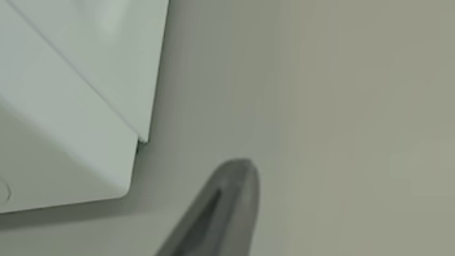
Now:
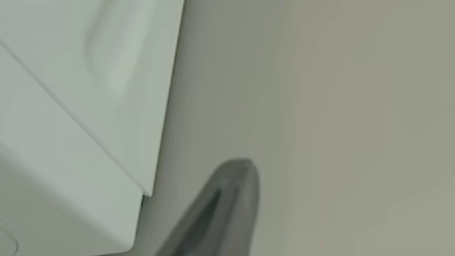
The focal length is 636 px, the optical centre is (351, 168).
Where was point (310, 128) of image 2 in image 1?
[310, 72]
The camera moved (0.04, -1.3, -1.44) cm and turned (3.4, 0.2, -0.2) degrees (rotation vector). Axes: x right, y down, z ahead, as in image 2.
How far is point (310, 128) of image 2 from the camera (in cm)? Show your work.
Same point in image 1: (310, 72)
Lens distortion: small
Without the rotation = (310, 72) rotated by (-3.4, -0.2, 0.2) degrees = (308, 110)
Parallax in y = 110 − 128 = -18 px
Pixels from centre = 110 − 168 = -58 px
Depth = (focal length × move down − pixels from centre × move ahead) / parallax = (636 × (-1.3) − (-58) × (-1.44)) / (-18) = (-826.8 − 83.52) / (-18) = -910.32 / (-18) = 50.6 cm
